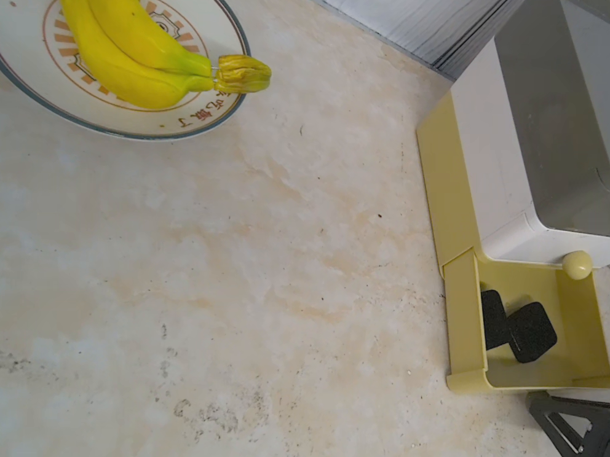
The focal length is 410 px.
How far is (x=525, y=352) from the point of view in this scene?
1.334 feet

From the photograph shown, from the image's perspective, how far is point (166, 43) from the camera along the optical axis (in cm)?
35.9

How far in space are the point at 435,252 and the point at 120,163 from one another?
0.313m

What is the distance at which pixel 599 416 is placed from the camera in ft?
1.029

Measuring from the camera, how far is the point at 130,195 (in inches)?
14.53

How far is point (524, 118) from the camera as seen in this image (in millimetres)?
329

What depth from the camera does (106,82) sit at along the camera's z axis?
1.225ft

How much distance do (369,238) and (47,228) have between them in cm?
26.7

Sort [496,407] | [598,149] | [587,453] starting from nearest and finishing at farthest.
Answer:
[598,149] < [587,453] < [496,407]

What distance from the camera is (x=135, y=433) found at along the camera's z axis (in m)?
0.305

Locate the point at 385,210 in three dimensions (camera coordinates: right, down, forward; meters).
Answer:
(0.092, -0.016, 0.451)

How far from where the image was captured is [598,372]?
0.399 meters

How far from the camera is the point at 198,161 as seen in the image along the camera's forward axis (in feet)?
1.312

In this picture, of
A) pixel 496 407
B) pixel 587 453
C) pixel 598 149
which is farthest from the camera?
pixel 496 407

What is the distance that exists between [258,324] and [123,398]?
0.106m

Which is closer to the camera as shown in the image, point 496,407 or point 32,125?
point 32,125

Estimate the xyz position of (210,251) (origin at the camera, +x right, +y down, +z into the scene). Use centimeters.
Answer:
(-7.6, 2.1, 37.2)

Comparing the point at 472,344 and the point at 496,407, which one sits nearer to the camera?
the point at 472,344

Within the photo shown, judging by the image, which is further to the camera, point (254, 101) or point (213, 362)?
point (254, 101)

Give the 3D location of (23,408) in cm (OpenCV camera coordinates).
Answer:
(-17.6, 10.9, 29.4)

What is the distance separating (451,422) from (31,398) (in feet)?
1.110

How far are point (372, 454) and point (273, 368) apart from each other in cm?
11.3

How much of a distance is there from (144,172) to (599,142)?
355mm
